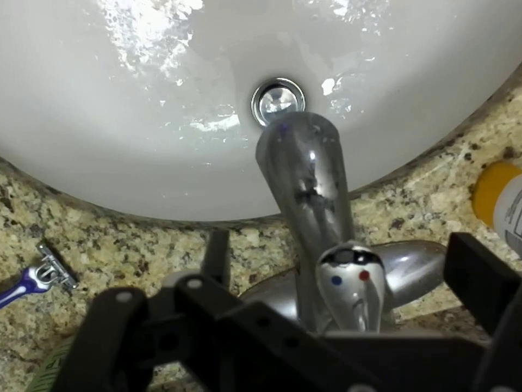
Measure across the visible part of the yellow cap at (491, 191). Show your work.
Physical size ≈ 3.9 cm
Opposite edges: (477, 217), (508, 162)
Size in pixels = √((508 − 477)² + (217 − 162)²) = 63 px
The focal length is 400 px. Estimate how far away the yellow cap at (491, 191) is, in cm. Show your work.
Depth = focal length × physical size ÷ size in pixels = 400 × 3.9 ÷ 63 = 24.8 cm
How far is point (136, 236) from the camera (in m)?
0.278
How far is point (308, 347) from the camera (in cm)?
8.5
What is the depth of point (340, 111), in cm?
25.5
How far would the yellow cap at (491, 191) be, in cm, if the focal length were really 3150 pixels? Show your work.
Depth = focal length × physical size ÷ size in pixels = 3150 × 3.9 ÷ 63 = 195.0 cm
